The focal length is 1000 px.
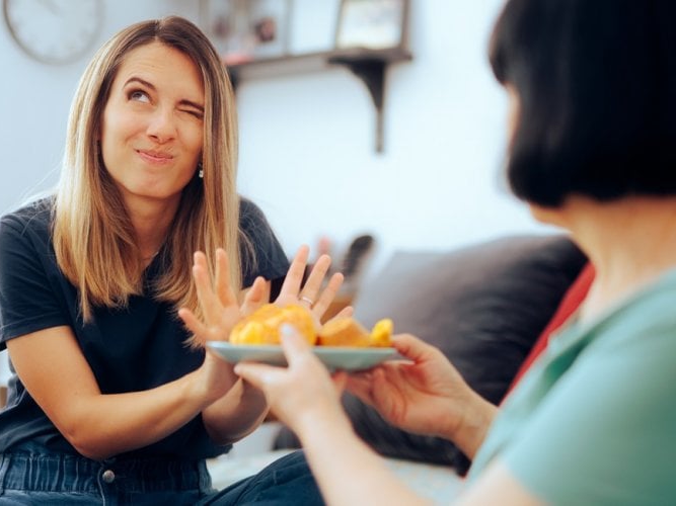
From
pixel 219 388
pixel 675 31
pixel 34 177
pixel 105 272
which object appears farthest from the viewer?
pixel 34 177

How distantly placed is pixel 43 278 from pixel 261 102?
1.96 m

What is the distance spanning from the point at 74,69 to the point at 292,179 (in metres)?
0.81

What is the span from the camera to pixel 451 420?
1169mm

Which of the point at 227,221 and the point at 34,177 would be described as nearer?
the point at 227,221

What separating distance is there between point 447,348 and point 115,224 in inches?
33.2

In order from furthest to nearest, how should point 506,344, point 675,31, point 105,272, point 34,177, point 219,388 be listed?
point 34,177
point 506,344
point 105,272
point 219,388
point 675,31

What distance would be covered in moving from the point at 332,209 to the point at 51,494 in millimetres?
1781

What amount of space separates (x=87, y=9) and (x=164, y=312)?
199 cm

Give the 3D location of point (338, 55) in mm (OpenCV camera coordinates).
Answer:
(0, -563, 2834)

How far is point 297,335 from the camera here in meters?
0.96

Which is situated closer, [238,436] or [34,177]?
[238,436]

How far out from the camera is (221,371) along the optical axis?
1245mm

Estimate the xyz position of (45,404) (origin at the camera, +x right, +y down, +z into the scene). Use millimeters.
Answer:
(-428, 222, 1455)

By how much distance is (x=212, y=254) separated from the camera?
1634mm

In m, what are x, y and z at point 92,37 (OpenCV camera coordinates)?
(-0.81, -0.71, 3.30)

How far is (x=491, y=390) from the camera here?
2072 millimetres

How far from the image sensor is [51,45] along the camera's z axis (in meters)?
3.21

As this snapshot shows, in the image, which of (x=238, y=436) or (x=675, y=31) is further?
(x=238, y=436)

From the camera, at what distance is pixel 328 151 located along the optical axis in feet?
10.3

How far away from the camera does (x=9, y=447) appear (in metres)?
1.51

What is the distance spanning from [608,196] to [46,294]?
0.98 meters

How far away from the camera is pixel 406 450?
215cm
